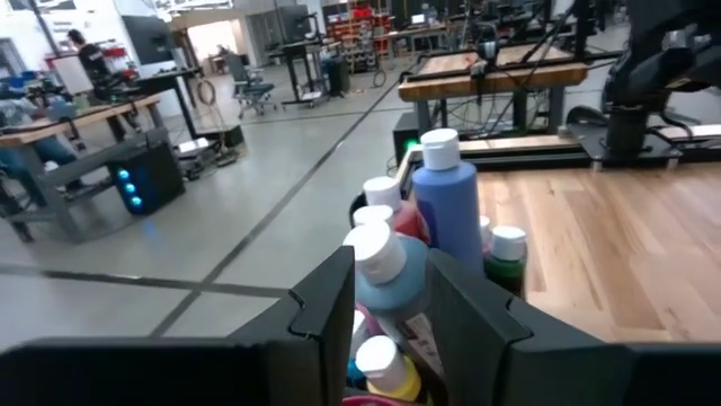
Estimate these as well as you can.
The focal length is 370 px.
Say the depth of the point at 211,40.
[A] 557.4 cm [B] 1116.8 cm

[A]

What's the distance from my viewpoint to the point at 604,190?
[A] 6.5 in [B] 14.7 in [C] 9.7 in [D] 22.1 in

[D]

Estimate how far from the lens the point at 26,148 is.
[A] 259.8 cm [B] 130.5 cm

[A]

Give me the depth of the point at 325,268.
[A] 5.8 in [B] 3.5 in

[B]

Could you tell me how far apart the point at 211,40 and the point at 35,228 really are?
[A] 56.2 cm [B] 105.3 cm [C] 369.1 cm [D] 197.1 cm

[C]

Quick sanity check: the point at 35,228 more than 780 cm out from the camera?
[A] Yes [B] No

[B]

